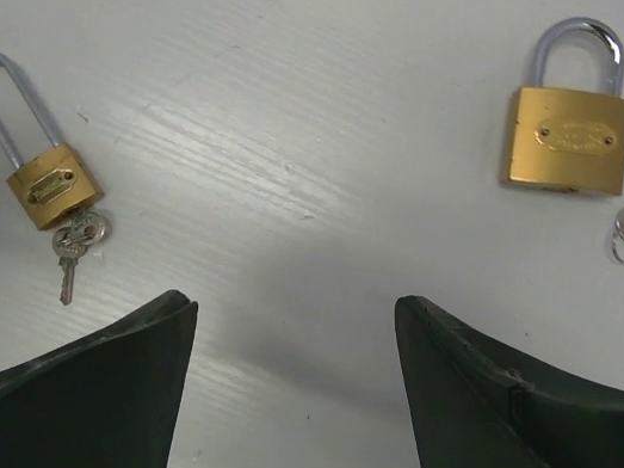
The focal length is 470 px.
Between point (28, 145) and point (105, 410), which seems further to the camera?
point (28, 145)

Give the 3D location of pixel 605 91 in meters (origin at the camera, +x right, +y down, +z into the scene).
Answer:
(0.129, -0.063, 0.208)

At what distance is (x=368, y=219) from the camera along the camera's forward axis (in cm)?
20.5

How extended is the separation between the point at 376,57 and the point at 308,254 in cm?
9.1

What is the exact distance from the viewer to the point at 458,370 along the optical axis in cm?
9.2

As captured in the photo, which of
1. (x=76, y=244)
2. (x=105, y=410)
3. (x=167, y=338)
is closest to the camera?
(x=105, y=410)

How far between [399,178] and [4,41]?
0.183 m

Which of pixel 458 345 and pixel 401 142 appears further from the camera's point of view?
pixel 401 142

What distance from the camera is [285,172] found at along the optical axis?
8.03 inches

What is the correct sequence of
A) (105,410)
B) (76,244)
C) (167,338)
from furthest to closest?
(76,244) → (167,338) → (105,410)

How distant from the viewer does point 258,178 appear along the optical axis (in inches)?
8.02

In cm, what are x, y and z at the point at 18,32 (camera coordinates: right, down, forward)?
(-12.8, -8.8, 20.1)

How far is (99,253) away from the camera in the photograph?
0.661 feet

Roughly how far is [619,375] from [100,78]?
26.3cm

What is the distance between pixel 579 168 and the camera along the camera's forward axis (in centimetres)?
19.2

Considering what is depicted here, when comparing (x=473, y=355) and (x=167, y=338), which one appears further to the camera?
(x=167, y=338)

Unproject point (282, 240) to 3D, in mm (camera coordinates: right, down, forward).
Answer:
(-13, 3, 204)

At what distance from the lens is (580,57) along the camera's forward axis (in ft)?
0.682

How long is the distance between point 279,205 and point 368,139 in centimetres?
4.8

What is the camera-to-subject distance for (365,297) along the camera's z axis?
0.204 metres

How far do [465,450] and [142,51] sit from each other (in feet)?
0.642

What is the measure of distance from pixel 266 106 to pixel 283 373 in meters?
0.116

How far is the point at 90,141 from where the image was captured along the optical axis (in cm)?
20.2
